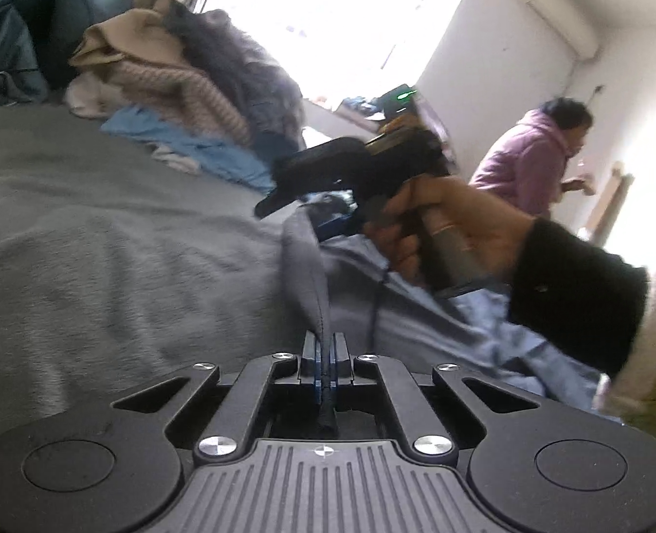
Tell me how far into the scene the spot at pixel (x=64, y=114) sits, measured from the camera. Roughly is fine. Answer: 38 cm.
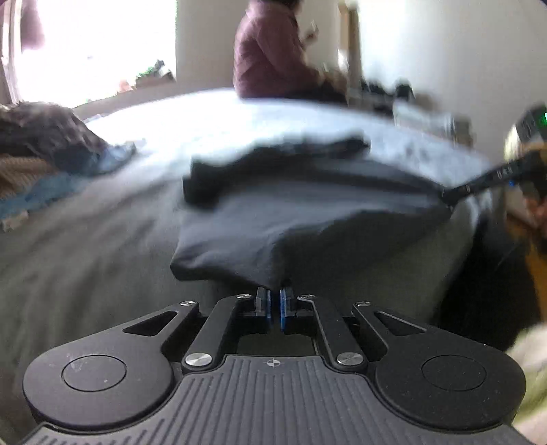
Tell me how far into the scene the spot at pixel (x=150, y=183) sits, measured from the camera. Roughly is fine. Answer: 36 cm.
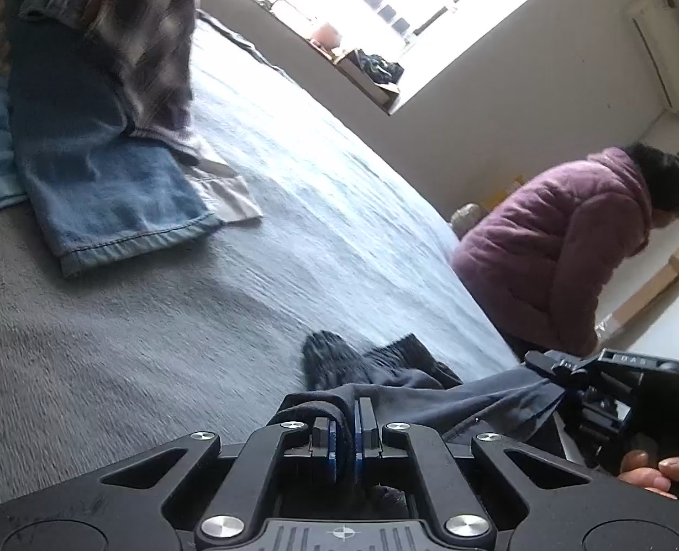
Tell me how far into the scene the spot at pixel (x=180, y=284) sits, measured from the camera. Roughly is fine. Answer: 23 cm.
